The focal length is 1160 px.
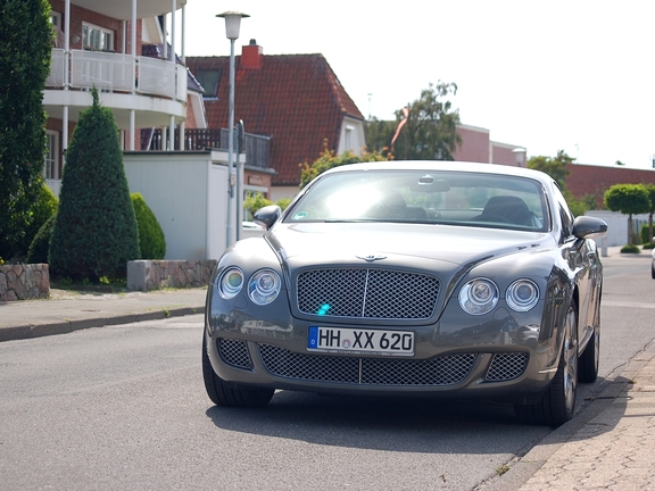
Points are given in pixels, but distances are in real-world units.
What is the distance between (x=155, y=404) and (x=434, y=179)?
247 cm

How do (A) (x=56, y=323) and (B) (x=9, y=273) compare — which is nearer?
(A) (x=56, y=323)

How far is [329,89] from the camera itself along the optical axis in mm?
55531

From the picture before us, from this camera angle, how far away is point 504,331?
6.32 m

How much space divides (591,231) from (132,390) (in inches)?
132

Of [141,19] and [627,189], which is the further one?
[627,189]

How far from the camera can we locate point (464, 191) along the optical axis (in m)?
8.01

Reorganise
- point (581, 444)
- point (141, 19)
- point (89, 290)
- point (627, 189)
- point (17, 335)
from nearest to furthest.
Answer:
point (581, 444) < point (17, 335) < point (89, 290) < point (141, 19) < point (627, 189)

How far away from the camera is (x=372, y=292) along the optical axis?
640cm

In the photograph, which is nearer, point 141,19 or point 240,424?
point 240,424

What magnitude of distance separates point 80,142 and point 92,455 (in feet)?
52.1

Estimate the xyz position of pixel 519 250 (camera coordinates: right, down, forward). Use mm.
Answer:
(1132, 30, 6870)

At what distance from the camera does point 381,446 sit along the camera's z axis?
6.11m

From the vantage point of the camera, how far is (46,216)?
22318 mm

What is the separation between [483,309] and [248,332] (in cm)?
133

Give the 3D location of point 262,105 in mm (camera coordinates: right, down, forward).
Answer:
(-3177, -6823, 56503)

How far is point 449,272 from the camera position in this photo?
6402mm

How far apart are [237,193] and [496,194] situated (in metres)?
18.1

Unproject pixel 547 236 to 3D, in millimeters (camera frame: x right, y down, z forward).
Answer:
(1407, -55, 7432)

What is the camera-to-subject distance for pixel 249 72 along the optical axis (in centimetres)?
5779

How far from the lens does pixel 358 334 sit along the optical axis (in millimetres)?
6332

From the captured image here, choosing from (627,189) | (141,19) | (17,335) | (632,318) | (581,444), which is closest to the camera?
(581,444)

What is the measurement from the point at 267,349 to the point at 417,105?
67384 mm
